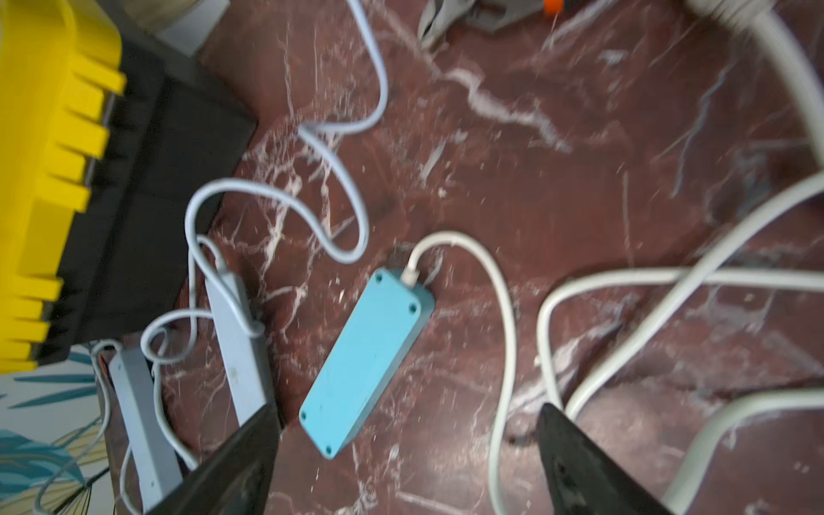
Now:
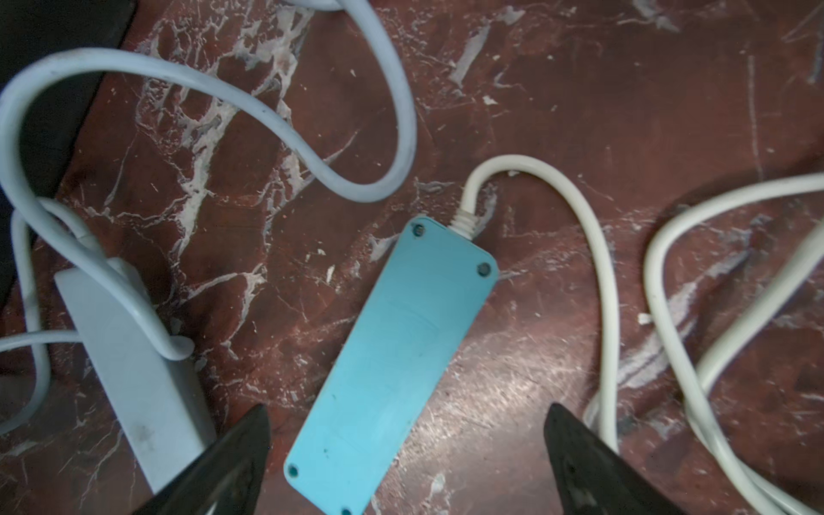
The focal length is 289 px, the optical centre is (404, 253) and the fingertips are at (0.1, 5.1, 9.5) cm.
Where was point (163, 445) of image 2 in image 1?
[242, 382]
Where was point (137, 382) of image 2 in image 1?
[233, 345]
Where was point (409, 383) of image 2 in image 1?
[367, 377]
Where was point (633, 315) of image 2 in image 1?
[530, 357]
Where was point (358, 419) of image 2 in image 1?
[339, 392]
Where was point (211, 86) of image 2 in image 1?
[276, 195]
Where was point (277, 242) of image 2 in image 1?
[314, 271]
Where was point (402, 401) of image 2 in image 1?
[362, 388]
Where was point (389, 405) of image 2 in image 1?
[355, 389]
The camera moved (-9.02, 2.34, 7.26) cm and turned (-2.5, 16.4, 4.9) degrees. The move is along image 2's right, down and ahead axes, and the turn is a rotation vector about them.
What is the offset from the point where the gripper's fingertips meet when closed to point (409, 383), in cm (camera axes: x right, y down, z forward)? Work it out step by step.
In image 1: (367, 377)
Lens distortion: small
Without the rotation = (367, 377) rotated by (2.5, -16.4, -4.9) degrees = (290, 378)
Shift in x = 290 − 409 = -119 px
Pixels from centre = 290 − 404 = -114 px
Depth = (focal length × move right − pixels from centre × move ahead) ÷ shift = (289 × (-9.02) − (-114) × 7.26) ÷ (-119) = (-2606.78 − (-827.64)) ÷ (-119) = -1779.14 ÷ (-119) = 15.0 cm
Right of the camera ≈ 0.2 cm
Down from the camera ≈ 6.3 cm
Offset = (right, down, depth) − fingertips = (0.2, 6.3, 15.0) − (0.1, 5.1, 9.5) = (0.1, 1.2, 5.5) cm
Is that point where the fingertips would close? no
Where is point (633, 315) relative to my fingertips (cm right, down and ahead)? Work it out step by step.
In image 1: (530, 357)
Lens distortion: small
Without the rotation = (530, 357) rotated by (2.5, -16.4, -4.9) degrees = (446, 329)
Shift in x = 446 − 633 = -187 px
Pixels from centre = 446 − 404 = 42 px
Depth = (focal length × move right − pixels from centre × move ahead) ÷ shift = (289 × (-9.02) − 42 × 7.26) ÷ (-187) = (-2606.78 − 304.92) ÷ (-187) = -2911.7 ÷ (-187) = 15.6 cm
Right of the camera ≈ 12.4 cm
Down from the camera ≈ 3.1 cm
Offset = (right, down, depth) − fingertips = (12.4, 3.1, 15.6) − (0.1, 5.1, 9.5) = (12.3, -2.0, 6.1) cm
Is that point where the fingertips would close? no
